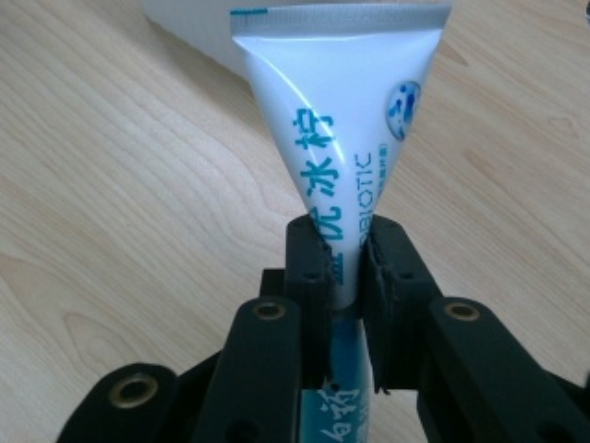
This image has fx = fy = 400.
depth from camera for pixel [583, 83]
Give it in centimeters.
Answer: 26.1 cm, roughly.
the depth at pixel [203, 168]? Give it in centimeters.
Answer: 24.5 cm.
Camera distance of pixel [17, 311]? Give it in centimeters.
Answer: The depth is 22.4 cm.
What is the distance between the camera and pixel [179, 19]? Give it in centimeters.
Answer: Maybe 23.9 cm.
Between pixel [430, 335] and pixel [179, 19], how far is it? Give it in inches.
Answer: The distance is about 9.4 in.
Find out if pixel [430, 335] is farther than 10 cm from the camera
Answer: no
